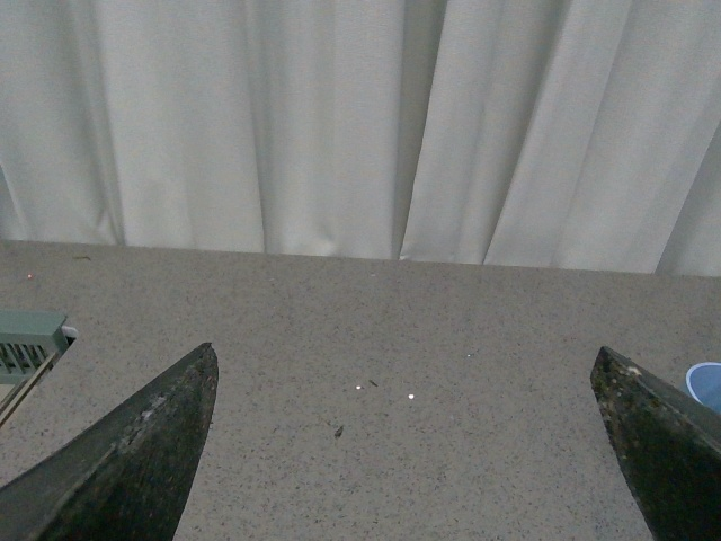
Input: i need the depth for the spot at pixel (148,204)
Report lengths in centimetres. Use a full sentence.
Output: From the lens, the spot at pixel (148,204) is about 62.3 cm away.
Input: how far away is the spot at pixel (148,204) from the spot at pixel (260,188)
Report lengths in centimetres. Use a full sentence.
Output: The straight-line distance between the spot at pixel (260,188) and the spot at pixel (148,204) is 16.0 cm.
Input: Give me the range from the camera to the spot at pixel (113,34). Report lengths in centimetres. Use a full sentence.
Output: From where the picture was taken, the spot at pixel (113,34) is about 50.2 cm away.
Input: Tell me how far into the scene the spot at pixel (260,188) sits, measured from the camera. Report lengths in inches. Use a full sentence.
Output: Relative to the camera, the spot at pixel (260,188) sits at a depth of 24.3 in.
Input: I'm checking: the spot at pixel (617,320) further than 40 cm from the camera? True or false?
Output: True
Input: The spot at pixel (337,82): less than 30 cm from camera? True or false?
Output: False
